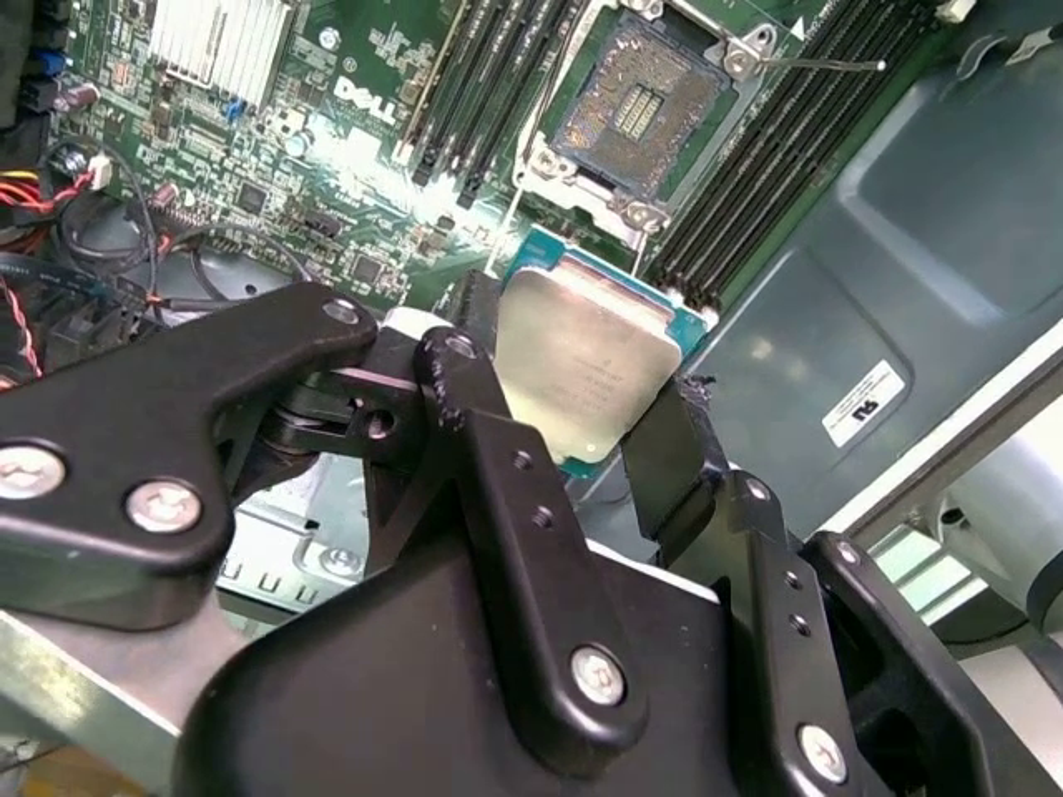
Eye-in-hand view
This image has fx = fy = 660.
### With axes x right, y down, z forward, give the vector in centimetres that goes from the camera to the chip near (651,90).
(4.9, -12.3, 26.3)

